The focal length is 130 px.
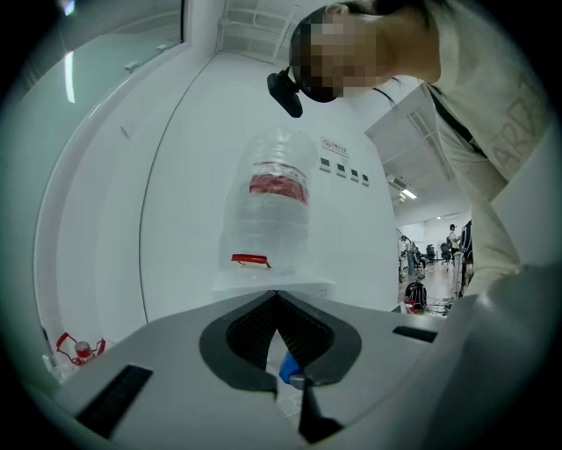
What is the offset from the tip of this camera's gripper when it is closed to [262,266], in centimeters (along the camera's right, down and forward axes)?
(-5.7, 6.0, 23.5)

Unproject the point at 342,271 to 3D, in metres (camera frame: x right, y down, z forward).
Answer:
(0.358, 0.266, 0.693)

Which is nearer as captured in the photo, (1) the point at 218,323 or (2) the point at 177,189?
(1) the point at 218,323

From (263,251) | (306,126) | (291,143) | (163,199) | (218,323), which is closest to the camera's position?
(218,323)

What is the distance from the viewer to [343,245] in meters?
0.721

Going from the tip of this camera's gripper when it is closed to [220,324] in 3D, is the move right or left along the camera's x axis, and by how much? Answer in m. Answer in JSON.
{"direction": "left", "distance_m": 0.038}

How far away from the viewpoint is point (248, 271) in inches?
13.93

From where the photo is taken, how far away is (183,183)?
488 millimetres

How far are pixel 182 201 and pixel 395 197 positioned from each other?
5212 mm

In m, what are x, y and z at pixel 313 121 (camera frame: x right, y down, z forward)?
(0.252, -0.771, 0.827)

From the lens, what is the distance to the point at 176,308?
39.8cm

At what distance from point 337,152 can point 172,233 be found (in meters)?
1.089

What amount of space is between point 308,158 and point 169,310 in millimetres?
797

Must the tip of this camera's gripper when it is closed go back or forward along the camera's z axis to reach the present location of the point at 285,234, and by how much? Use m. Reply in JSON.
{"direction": "forward", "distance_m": 0.244}

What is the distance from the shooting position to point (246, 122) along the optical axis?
635 mm

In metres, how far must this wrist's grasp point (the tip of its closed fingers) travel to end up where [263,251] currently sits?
0.236

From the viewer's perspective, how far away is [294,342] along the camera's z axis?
78 millimetres

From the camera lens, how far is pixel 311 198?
0.692 metres

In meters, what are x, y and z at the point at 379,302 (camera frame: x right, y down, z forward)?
(0.766, 0.602, 0.788)

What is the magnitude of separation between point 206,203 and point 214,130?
1.345ft

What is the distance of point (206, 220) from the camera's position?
503mm

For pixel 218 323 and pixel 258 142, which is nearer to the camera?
pixel 218 323

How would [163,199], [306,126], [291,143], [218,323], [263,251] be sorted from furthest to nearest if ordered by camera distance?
[306,126] → [163,199] → [291,143] → [263,251] → [218,323]

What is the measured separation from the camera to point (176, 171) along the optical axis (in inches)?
18.87

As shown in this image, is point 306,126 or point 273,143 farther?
point 306,126

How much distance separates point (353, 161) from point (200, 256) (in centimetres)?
115.9

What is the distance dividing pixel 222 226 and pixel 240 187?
218mm
